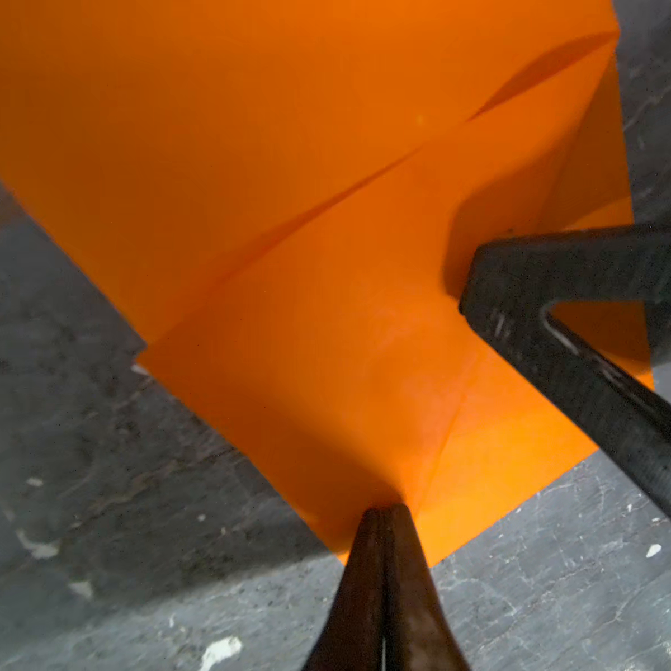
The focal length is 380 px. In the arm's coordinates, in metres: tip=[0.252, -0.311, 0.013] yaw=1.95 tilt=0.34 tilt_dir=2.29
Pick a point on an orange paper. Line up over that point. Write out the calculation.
Orange paper: pixel (272, 164)
Where the gripper would land: (378, 526)
Offset right in the picture ~ -0.018 m
Offset up in the picture ~ 0.081 m
Picture right, in the arm's axes = (cos(yaw), sin(yaw)) = (cos(1.95), sin(1.95)) = (-0.370, 0.929)
Picture up, in the arm's axes = (-sin(yaw), cos(yaw)) = (-0.929, -0.370)
Move = offset right * picture right + offset up * picture up = -0.018 * (-0.370, 0.929) + 0.081 * (-0.929, -0.370) = (-0.069, -0.047) m
Goal = tip + move = (0.252, -0.311) + (-0.069, -0.047) = (0.183, -0.358) m
Distance to move = sqrt((-0.069)**2 + (-0.047)**2) = 0.083 m
Lined up to begin with (within 0.02 m)? 0.083 >= 0.02, so no
